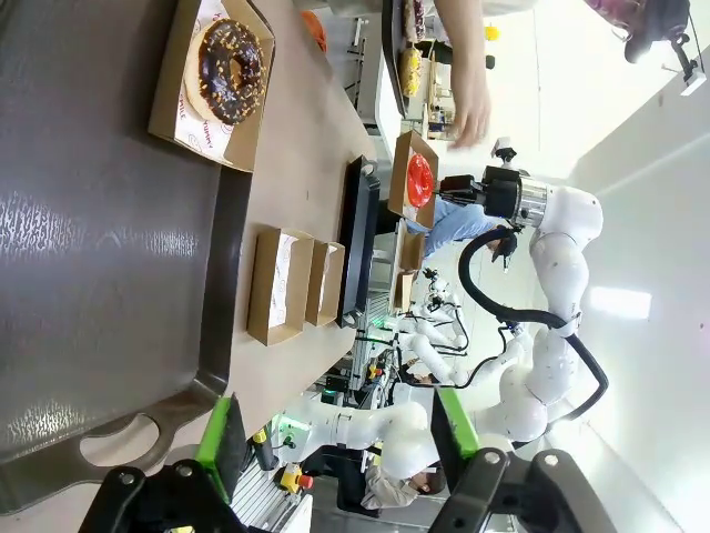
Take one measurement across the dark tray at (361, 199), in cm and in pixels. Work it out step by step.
Physical size ≈ 40.4 cm
Edge pixels: (348, 325), (364, 159)
Size in the image = √((364 − 348)² + (325 − 159)²) = 167 px
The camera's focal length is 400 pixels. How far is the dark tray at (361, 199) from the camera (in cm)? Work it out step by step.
Distance = focal length × physical size / size in the image = 400 × 40.4 / 167 = 96.8 cm
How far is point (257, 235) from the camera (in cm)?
48.9
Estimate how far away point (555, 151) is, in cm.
426.3
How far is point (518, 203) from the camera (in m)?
0.643
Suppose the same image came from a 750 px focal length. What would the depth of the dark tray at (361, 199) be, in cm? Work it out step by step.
Distance = focal length × physical size / size in the image = 750 × 40.4 / 167 = 181.4 cm
